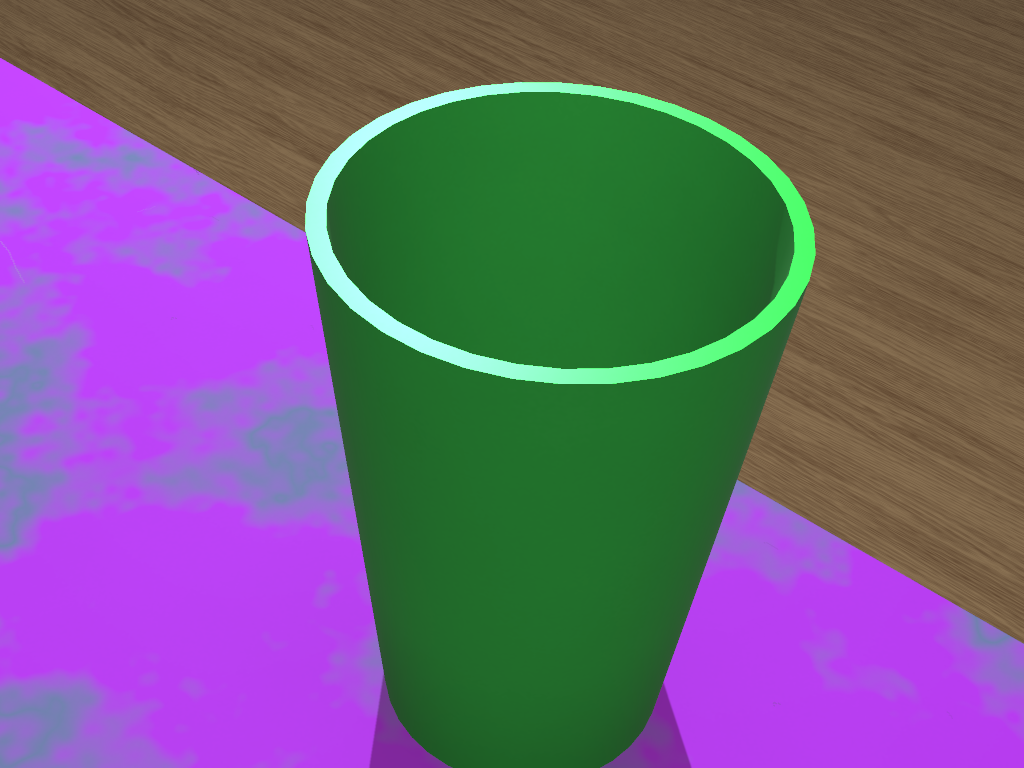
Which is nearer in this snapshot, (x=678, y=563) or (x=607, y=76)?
(x=678, y=563)

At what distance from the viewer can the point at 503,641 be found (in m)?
0.249

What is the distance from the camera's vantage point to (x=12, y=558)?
316 mm

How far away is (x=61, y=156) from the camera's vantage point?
421 millimetres

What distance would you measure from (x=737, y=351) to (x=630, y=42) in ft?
6.182

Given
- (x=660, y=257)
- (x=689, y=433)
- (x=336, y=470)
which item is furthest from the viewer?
(x=336, y=470)

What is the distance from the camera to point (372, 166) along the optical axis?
0.247 meters

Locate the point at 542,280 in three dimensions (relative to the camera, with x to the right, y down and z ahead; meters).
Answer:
(0.005, -0.018, 0.278)

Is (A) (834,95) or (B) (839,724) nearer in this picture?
(B) (839,724)

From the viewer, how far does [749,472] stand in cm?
146.1

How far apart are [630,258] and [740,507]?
8.6 cm

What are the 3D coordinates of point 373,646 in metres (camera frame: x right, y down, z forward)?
(-0.026, 0.050, 0.304)

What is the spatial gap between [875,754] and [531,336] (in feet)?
0.326

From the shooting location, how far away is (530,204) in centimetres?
26.9

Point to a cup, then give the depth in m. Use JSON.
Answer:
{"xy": [538, 472], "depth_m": 0.218}

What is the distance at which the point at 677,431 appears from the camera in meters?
0.217

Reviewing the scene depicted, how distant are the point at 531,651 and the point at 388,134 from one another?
0.276ft

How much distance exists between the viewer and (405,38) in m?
2.019
